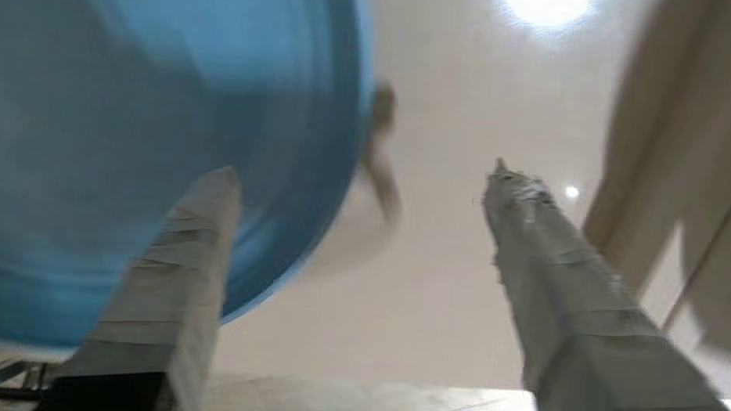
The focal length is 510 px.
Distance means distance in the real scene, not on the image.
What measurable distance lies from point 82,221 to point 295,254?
0.263 feet

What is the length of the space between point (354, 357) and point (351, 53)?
130 millimetres

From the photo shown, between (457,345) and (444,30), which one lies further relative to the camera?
(457,345)

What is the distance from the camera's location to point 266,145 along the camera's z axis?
165 millimetres

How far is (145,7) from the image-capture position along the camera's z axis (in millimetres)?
140

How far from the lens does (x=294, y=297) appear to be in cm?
19.8

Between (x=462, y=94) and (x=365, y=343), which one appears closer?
(x=462, y=94)

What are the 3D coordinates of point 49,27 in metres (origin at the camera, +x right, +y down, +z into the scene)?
(-0.092, -0.052, 0.140)

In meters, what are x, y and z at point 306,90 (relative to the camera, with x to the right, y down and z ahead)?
(-0.019, -0.036, 0.156)

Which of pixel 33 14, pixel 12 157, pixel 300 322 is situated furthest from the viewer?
pixel 300 322

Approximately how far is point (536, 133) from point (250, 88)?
0.312 ft

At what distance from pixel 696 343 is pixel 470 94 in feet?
0.418

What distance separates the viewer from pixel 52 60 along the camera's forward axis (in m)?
0.145

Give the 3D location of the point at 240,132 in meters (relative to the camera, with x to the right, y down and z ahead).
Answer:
(-0.041, -0.024, 0.163)

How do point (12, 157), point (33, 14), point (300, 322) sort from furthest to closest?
point (300, 322) > point (12, 157) > point (33, 14)

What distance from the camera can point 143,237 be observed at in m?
0.178

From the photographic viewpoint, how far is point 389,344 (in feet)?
0.704

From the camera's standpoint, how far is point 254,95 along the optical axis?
0.157 meters

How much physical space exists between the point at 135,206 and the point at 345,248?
78 mm

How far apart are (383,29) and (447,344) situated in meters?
0.133

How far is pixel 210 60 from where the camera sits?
150 millimetres

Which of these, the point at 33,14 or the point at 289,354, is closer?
the point at 33,14

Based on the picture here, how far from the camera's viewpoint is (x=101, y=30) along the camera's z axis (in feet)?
0.465
